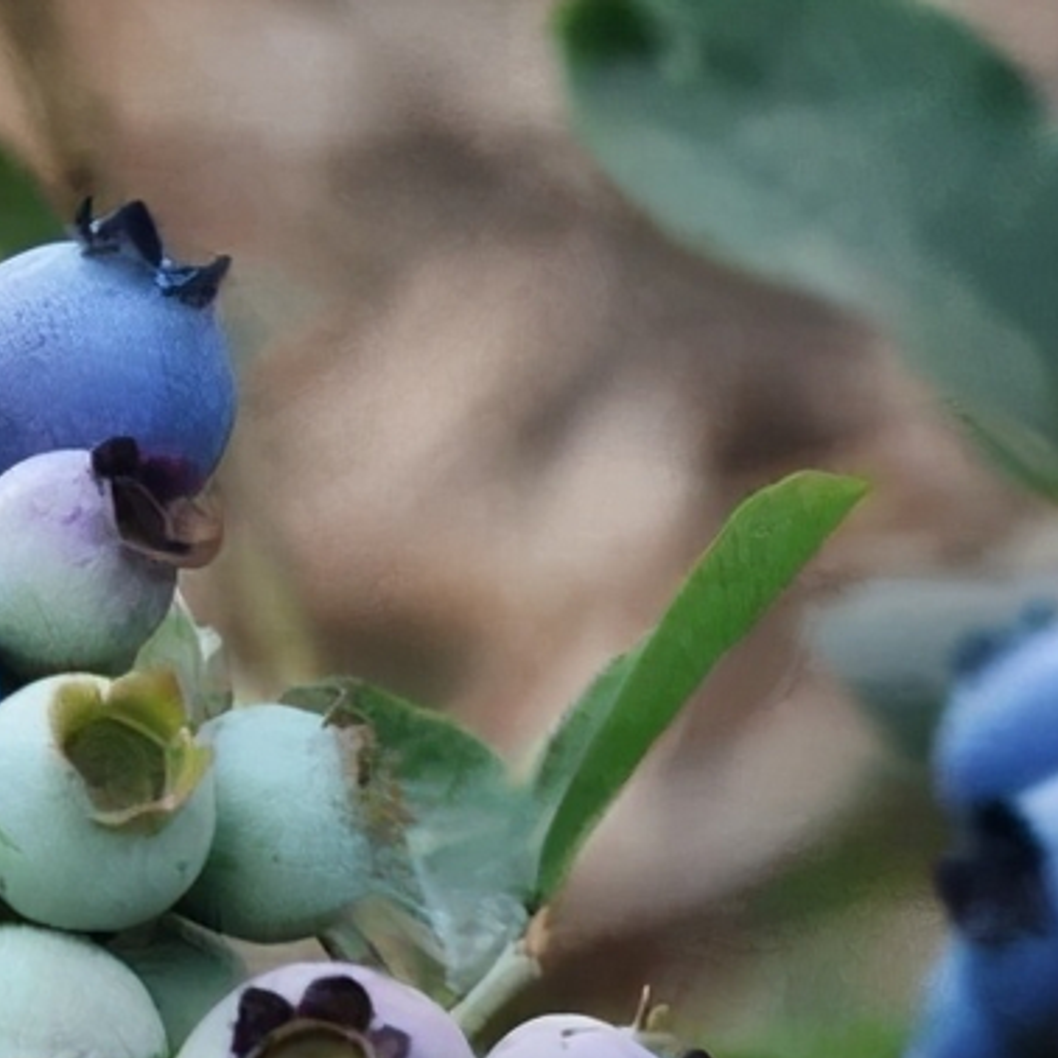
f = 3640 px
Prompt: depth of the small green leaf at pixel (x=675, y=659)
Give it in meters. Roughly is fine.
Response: 0.17 meters

